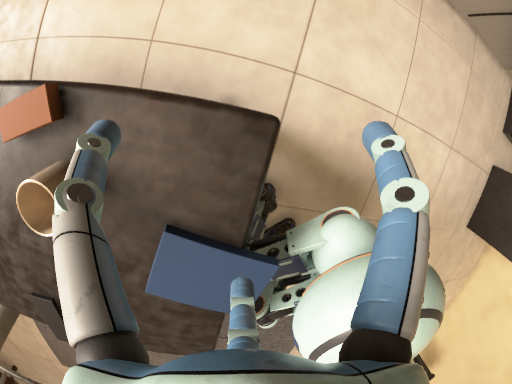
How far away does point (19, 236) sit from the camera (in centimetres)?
33.6

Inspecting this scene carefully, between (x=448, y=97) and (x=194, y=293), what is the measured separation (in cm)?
137.5

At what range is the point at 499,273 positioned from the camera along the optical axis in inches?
55.61

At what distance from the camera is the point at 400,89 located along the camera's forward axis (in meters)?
0.836

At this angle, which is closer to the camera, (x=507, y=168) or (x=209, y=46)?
(x=209, y=46)

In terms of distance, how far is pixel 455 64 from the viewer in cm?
81.5

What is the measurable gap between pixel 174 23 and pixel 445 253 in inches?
84.81

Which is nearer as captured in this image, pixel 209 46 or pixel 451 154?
pixel 209 46

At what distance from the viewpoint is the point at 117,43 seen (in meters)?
0.602

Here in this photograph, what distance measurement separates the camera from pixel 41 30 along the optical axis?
48.9 cm

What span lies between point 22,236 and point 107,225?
24.5 centimetres

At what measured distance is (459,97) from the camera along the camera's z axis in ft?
2.938

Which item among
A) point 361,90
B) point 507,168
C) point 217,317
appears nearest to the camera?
point 217,317

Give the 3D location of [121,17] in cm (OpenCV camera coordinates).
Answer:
(-45.0, -58.3, 56.5)

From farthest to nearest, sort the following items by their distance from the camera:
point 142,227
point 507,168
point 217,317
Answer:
point 507,168
point 217,317
point 142,227

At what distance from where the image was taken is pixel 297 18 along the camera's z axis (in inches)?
26.46

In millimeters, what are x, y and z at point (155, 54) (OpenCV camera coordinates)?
(-328, -449, 649)

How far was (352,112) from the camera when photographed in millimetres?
847

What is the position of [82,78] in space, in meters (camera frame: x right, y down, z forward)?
(-0.605, -0.396, 0.620)

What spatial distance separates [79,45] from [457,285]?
3333mm

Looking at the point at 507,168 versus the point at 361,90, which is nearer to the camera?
the point at 361,90

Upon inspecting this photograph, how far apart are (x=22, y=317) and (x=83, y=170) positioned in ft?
7.028

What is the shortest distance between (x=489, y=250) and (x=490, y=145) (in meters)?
1.324
